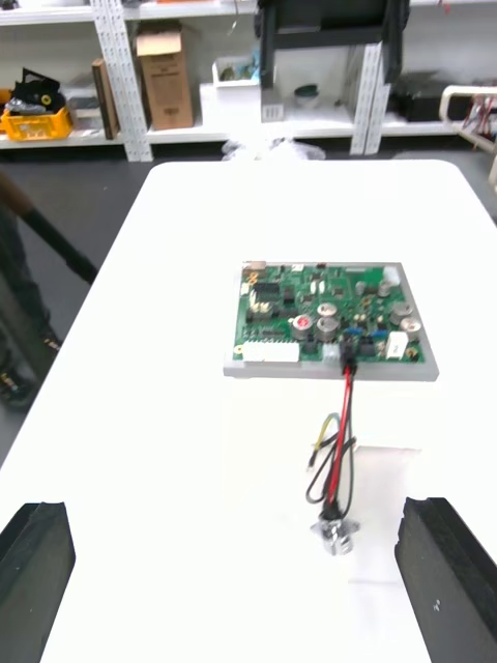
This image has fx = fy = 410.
Query: How much depth separates the point at (237, 349) from the point at (418, 67)? Give it in m. Roughly is fine.
Result: 2.1
Query: How much depth separates the point at (264, 657) from the point at (330, 194)? Give it in m. Roughly is fine.
Result: 0.5
Query: Tell me the distance between the camera and the point at (308, 99). Give it in m. Roughly is fine.
Result: 2.6
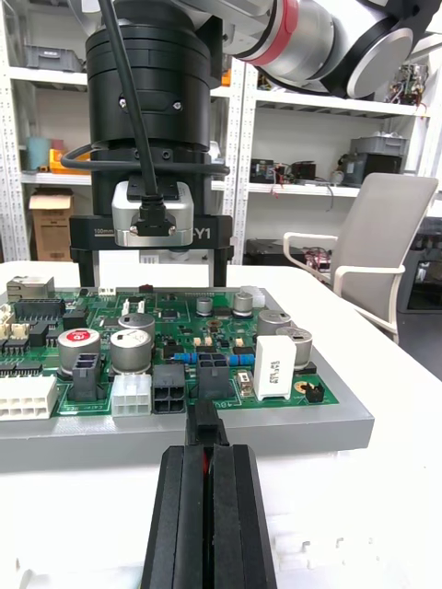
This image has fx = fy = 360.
Query: How much depth separates the point at (293, 292) from the point at (241, 202)? Give it in m. Roughly is fine.
Result: 1.6
Query: Tell me the distance between the camera and the point at (284, 155). Give it in m. Roughly is fine.
Result: 2.8
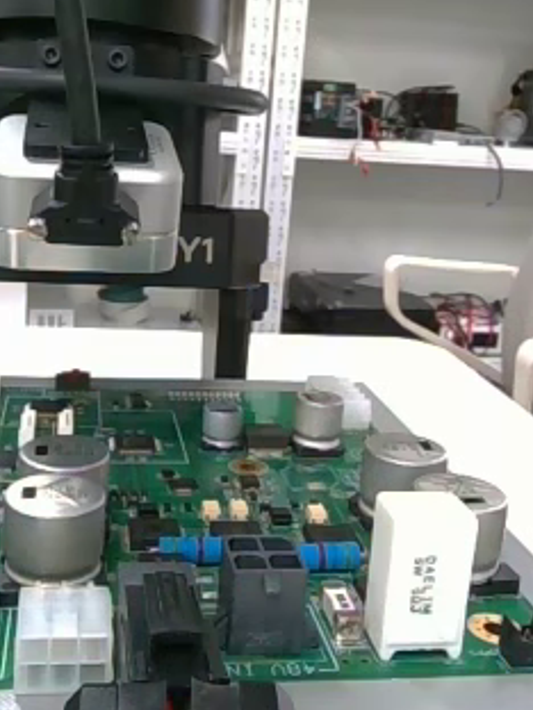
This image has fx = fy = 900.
Query: Tell me the distance between the camera and the black plug at (169, 629). Give it in m. Roughly is fine.
Result: 0.1
